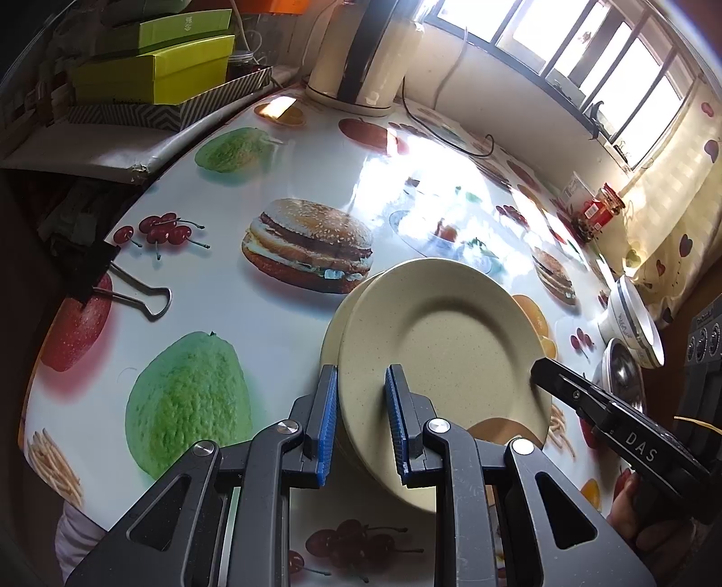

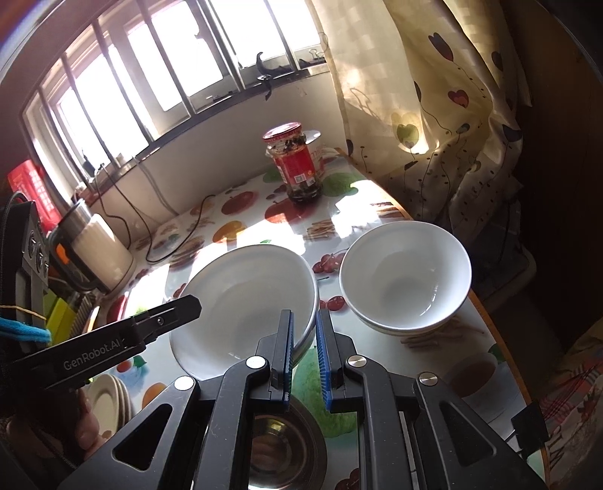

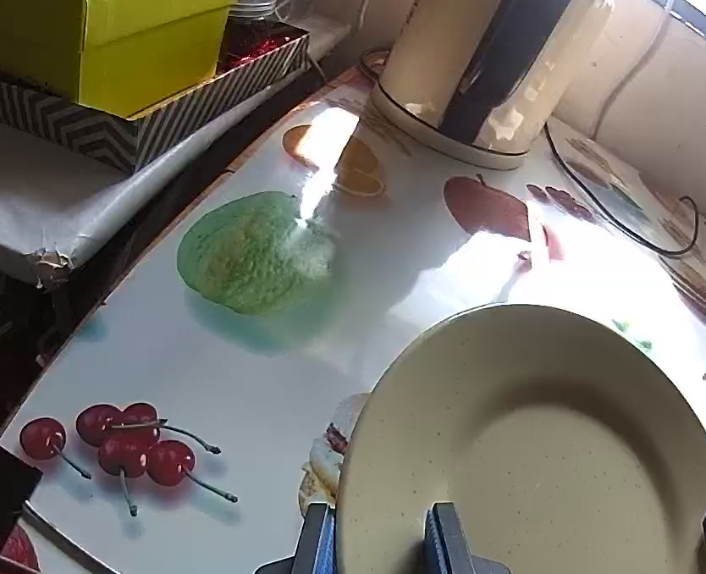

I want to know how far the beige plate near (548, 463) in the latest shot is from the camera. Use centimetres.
I'd say 13.9 centimeters.
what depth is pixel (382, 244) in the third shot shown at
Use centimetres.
It's 28.8 centimeters away.
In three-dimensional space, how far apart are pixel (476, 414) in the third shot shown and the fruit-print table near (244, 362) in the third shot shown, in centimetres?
Close to 10.7 centimeters.
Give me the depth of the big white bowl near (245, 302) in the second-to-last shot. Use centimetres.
About 17.0 centimeters.
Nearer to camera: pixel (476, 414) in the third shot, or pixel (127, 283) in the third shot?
Pixel (476, 414) in the third shot is closer to the camera.
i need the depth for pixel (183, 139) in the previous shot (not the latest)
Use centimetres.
I'd say 47.8 centimeters.
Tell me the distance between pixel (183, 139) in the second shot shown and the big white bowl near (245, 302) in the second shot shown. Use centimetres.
That's roughly 51.8 centimeters.
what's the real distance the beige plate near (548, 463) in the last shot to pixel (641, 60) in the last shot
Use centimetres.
55.4 centimeters
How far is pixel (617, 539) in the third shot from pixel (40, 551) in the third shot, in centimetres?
Somewhere around 18.9 centimeters.
